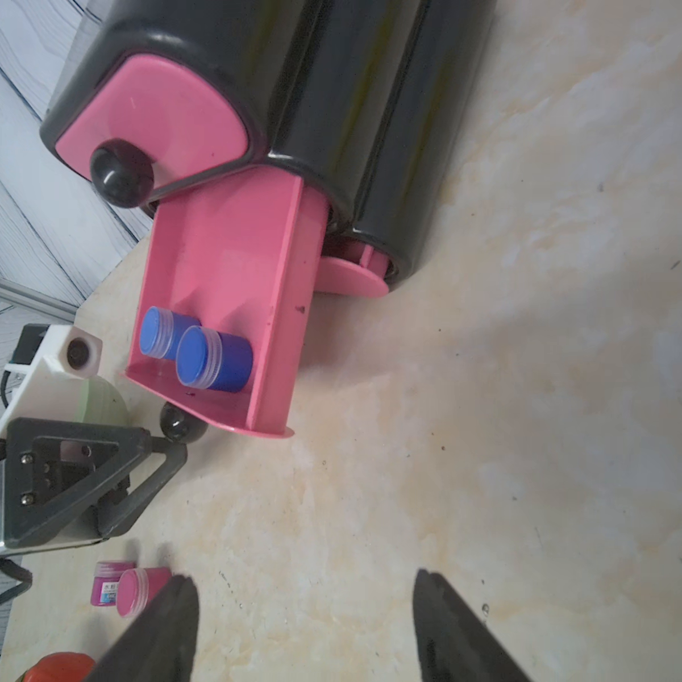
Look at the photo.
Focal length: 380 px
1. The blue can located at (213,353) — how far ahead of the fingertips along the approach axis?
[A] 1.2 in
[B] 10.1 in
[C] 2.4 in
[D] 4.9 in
D
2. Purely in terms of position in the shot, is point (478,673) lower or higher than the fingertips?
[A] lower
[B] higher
A
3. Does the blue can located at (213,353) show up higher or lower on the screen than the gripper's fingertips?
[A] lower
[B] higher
B
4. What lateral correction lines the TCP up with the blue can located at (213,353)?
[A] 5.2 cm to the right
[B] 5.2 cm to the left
B
